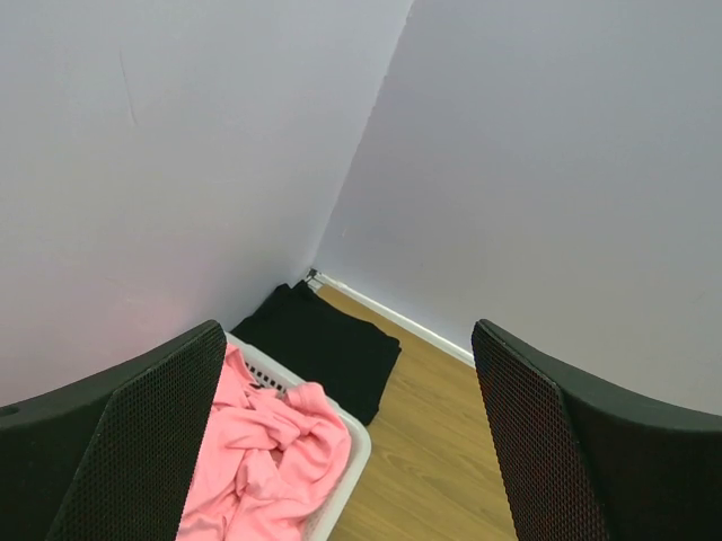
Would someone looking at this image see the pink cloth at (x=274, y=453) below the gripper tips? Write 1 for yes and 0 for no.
1
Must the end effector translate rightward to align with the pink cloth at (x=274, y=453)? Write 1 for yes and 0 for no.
0
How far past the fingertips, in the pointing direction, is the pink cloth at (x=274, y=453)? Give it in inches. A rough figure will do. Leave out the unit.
3
